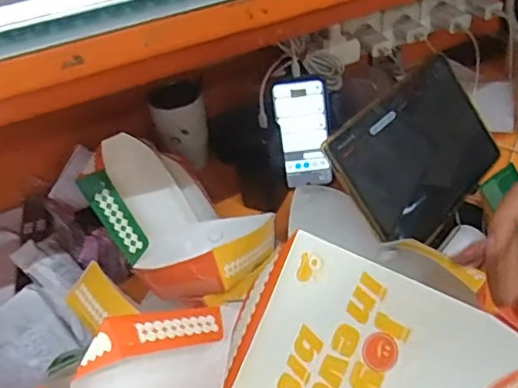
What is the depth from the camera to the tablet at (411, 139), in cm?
68.6
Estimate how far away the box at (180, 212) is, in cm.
60.8
